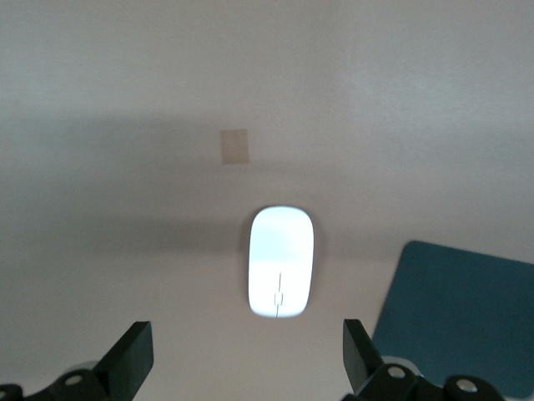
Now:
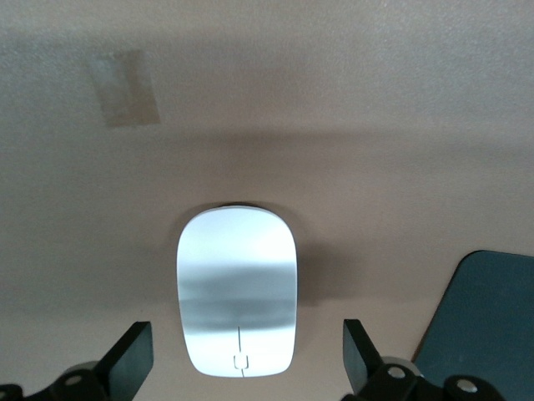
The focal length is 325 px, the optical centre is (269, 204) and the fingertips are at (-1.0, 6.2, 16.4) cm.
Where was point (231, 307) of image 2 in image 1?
[277, 261]
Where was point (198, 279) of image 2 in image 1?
[261, 243]
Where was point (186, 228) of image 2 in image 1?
[257, 216]
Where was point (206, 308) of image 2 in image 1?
[264, 259]
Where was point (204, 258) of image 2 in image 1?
[265, 232]
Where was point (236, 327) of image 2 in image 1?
[279, 272]
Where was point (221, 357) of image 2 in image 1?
[267, 294]
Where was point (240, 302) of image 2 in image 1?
[282, 259]
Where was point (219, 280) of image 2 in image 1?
[272, 244]
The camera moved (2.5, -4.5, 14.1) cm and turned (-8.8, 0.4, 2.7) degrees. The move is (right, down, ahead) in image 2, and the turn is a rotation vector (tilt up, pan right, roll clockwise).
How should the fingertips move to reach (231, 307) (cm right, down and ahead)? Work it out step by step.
In image 1: (277, 261)
Lens distortion: small
With the camera's turn undone = (277, 261) rotated by (8.8, -0.4, -2.7) degrees = (276, 210)
Disparity in y = 210 - 307 = -97 px
Pixels from centre = 210 - 204 = 6 px
Depth = (focal length * move down - pixels from centre * move ahead) / disparity = (325 * (-4.5) - 6 * 14.1) / (-97) = (-1462.5 - 84.6) / (-97) = -1547.1 / (-97) = 15.9 cm
Right of the camera = (x - centre x) * depth / focal length = (231 - 269) * 15.9 / 325 = -1.9 cm
Down from the camera = (y - centre y) * depth / focal length = (307 - 204) * 15.9 / 325 = 5.0 cm
From the fingertips = (right, down, depth) - fingertips = (-1.9, 5.0, 15.9) - (-1.0, 6.2, 16.4) = (-0.9, -1.2, -0.5) cm
Between the fingers? maybe
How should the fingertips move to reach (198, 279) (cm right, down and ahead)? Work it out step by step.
In image 1: (261, 243)
Lens distortion: small
With the camera's turn undone = (261, 243) rotated by (8.8, -0.4, -2.7) degrees = (259, 193)
Disparity in y = 193 - 279 = -86 px
Pixels from centre = 193 - 204 = -11 px
Depth = (focal length * move down - pixels from centre * move ahead) / disparity = (325 * (-4.5) - (-11) * 14.1) / (-86) = (-1462.5 - (-155.1)) / (-86) = -1307.4 / (-86) = 15.2 cm
Right of the camera = (x - centre x) * depth / focal length = (198 - 269) * 15.2 / 325 = -3.3 cm
Down from the camera = (y - centre y) * depth / focal length = (279 - 204) * 15.2 / 325 = 3.5 cm
From the fingertips = (right, down, depth) - fingertips = (-3.3, 3.5, 15.2) - (-1.0, 6.2, 16.4) = (-2.3, -2.7, -1.2) cm
Between the fingers? no
